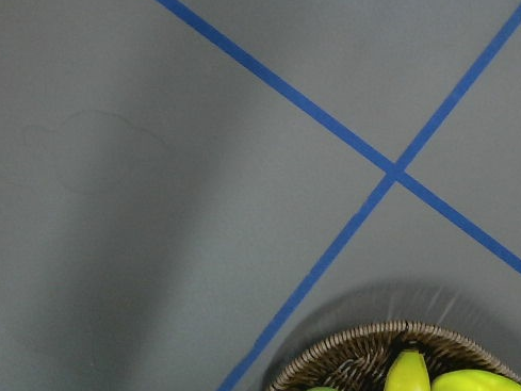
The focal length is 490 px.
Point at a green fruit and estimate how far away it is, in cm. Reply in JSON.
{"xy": [466, 384], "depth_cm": 36.5}
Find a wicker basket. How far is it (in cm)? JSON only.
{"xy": [353, 359], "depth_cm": 38.4}
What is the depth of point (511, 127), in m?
0.398
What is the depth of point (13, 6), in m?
0.358
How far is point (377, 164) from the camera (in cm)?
39.3
